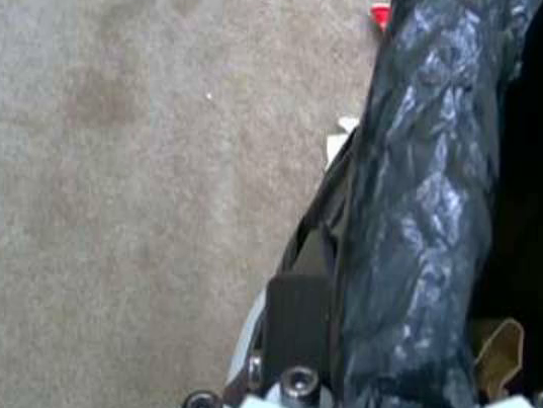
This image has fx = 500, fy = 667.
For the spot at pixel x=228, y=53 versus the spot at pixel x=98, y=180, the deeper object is the spot at pixel x=228, y=53.
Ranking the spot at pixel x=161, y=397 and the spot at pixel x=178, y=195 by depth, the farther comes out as the spot at pixel x=178, y=195.
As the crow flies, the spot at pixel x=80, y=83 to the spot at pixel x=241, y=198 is 182mm.
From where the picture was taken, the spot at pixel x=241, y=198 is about 508mm away.
